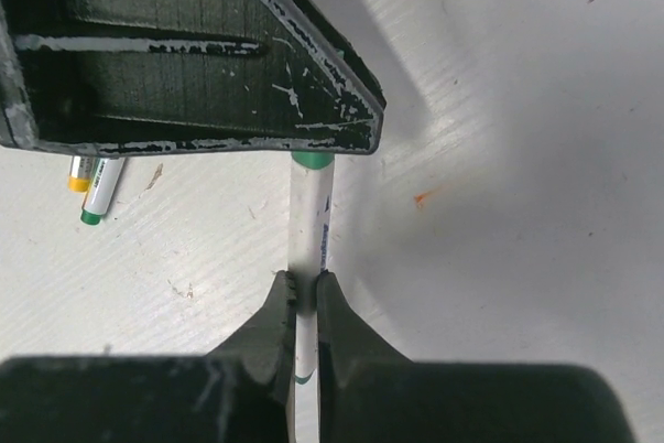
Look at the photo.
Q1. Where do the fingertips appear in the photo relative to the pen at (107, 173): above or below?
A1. below

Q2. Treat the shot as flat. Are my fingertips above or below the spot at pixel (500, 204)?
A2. below

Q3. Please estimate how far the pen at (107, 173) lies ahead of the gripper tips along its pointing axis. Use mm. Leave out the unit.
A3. 62

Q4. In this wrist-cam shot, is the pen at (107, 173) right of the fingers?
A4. no

